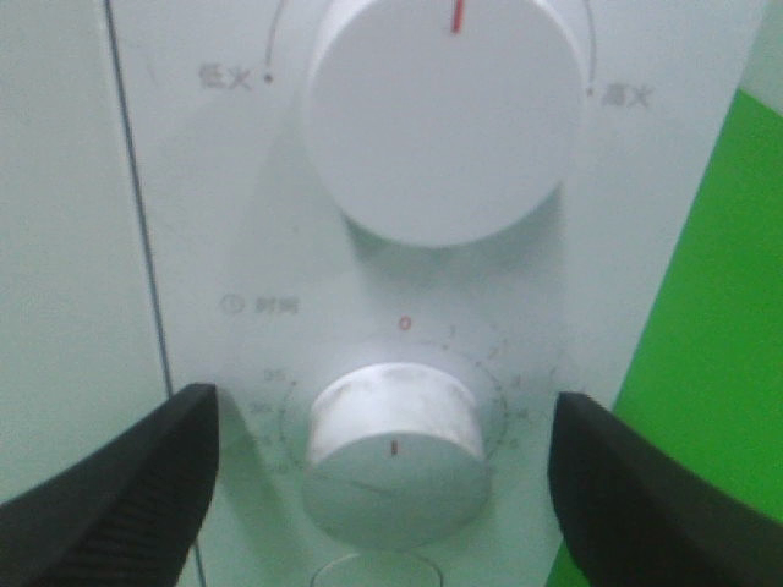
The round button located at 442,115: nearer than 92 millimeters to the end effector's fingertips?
yes

